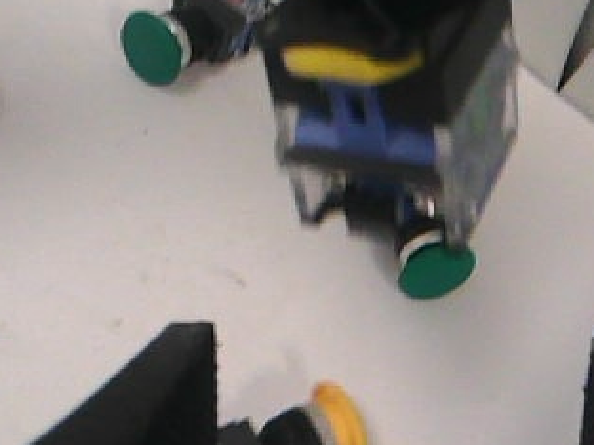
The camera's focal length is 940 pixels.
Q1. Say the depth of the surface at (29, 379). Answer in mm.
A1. around 382 mm

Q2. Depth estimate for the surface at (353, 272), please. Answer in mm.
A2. around 451 mm

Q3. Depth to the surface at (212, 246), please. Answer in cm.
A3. around 44.0 cm

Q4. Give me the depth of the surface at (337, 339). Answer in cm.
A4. around 42.8 cm

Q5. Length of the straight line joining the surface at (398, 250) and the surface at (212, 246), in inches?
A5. around 3.4 in

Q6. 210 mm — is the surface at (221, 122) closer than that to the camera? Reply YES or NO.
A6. NO

